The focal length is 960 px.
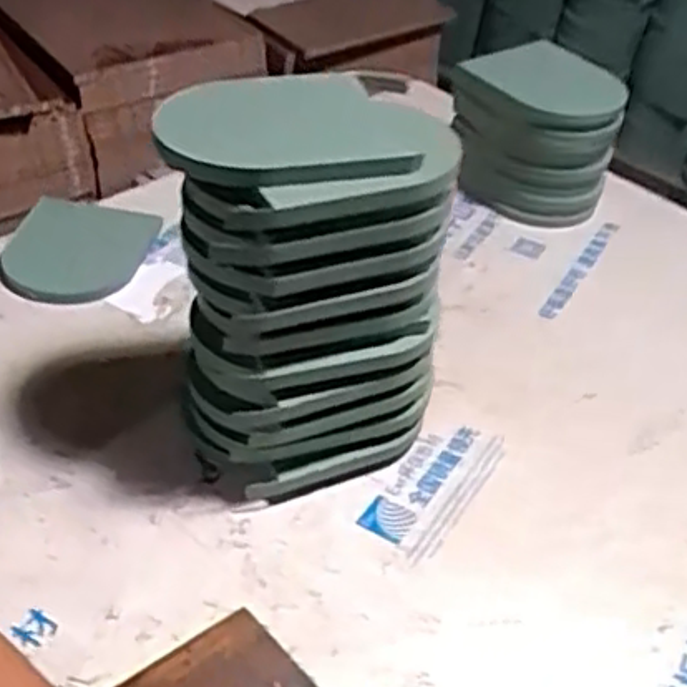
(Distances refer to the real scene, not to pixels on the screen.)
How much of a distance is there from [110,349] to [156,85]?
0.651 metres

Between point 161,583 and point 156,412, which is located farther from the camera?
point 156,412

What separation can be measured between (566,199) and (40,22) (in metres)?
1.412

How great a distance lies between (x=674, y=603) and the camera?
29.50 inches

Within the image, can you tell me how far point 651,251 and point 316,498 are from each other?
529 mm

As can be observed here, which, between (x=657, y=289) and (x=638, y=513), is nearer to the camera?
(x=638, y=513)

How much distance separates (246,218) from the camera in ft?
2.164

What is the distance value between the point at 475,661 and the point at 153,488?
299 mm

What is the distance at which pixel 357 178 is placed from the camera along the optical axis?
671 millimetres

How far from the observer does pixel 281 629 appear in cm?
71.0

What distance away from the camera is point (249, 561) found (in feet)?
2.468

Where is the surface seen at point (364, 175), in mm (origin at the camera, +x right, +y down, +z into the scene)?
(14, -115, 673)

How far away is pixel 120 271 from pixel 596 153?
52.4 centimetres

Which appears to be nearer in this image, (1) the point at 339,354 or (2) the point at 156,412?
(1) the point at 339,354

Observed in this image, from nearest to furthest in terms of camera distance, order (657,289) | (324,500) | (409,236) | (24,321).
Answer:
(409,236)
(324,500)
(24,321)
(657,289)

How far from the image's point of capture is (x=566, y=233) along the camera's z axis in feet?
3.635

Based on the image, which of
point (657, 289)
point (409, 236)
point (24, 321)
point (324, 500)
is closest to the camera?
point (409, 236)

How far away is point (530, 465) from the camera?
871 millimetres

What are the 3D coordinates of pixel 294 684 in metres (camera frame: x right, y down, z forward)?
(-0.035, 0.244, 0.673)

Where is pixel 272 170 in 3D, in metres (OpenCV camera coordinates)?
(-0.048, -0.116, 0.655)

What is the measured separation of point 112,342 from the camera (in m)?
0.928

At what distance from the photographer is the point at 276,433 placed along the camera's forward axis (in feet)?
2.501

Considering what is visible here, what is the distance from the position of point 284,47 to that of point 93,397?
0.797 m
